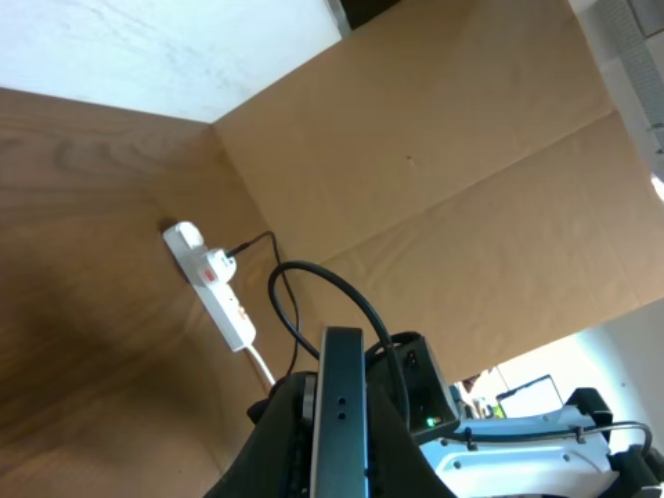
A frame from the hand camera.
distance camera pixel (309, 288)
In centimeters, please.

108.4 cm.

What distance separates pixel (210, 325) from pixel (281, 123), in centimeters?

54.4 cm.

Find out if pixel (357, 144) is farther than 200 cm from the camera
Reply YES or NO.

NO.

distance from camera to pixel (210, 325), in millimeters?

659 mm.

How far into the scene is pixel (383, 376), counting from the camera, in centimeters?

29.1 cm.

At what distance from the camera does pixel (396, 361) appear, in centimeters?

29.4 cm.

